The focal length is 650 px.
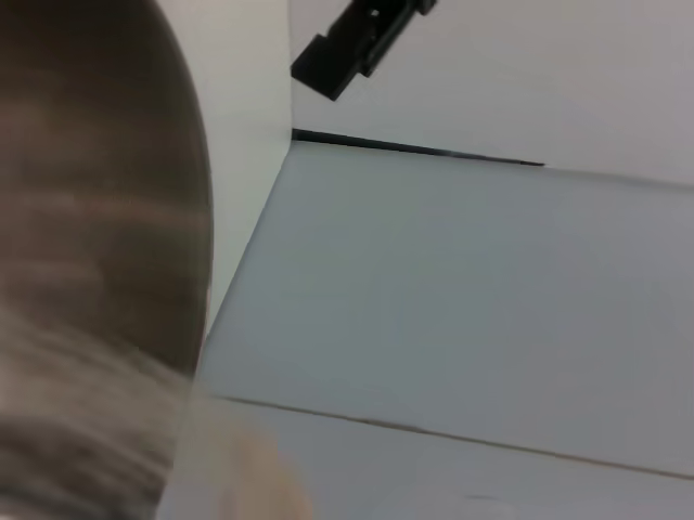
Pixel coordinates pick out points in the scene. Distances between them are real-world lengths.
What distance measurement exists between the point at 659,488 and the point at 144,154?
0.464 metres

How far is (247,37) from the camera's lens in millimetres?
598

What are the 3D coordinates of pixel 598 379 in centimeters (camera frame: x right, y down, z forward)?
(21.6, 10.5, 58.5)

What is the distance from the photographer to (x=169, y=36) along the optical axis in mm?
212

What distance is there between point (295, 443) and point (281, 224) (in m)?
0.274

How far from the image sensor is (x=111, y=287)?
27.7 cm

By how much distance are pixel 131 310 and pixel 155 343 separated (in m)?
0.018

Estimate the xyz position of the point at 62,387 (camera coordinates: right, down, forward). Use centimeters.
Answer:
(-11.8, 5.1, 26.8)

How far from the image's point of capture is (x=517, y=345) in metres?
0.611

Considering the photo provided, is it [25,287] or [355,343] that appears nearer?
[25,287]

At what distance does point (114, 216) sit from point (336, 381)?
34.3 centimetres

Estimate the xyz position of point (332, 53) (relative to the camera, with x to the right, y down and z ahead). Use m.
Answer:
(-0.007, -0.071, 0.224)

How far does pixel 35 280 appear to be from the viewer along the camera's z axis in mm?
267

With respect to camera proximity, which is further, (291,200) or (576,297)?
(291,200)

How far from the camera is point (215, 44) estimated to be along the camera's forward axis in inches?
20.32

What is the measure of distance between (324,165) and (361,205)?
90 mm

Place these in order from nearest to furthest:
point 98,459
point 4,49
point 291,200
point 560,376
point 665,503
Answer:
point 4,49 < point 98,459 < point 665,503 < point 560,376 < point 291,200

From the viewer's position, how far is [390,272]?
677 millimetres

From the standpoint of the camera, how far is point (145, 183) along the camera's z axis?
261 mm

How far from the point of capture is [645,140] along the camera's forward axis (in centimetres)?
76.2

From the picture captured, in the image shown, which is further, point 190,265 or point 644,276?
point 644,276

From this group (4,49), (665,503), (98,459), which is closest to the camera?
(4,49)

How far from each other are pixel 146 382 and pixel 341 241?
1.451 feet
